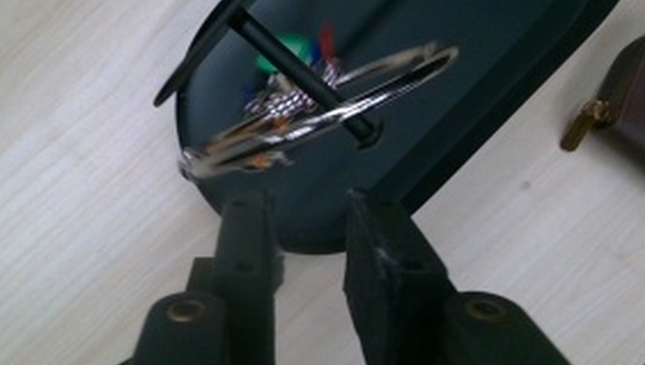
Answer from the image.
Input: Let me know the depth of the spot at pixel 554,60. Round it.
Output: 0.32 m
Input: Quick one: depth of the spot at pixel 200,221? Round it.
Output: 0.29 m
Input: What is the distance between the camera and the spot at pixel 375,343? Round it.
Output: 0.09 m
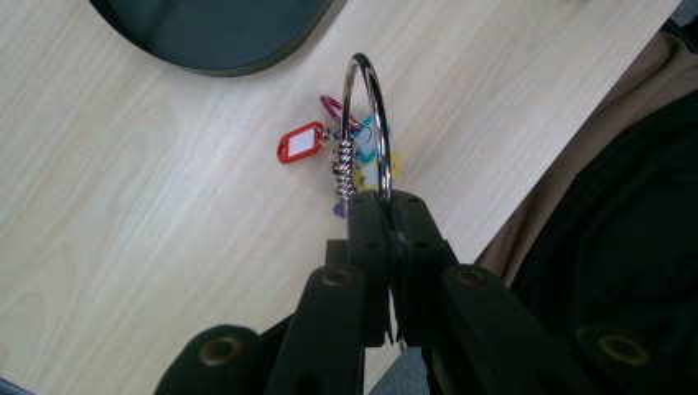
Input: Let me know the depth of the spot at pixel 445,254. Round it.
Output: 0.08 m
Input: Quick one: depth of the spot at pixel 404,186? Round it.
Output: 0.27 m
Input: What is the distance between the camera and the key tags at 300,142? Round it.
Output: 0.24 m
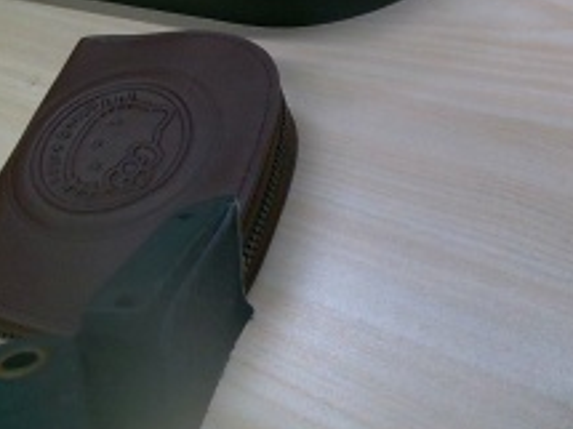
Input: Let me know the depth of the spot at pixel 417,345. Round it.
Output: 0.15 m
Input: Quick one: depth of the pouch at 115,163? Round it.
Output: 0.18 m
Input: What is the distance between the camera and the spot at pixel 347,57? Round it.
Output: 0.22 m
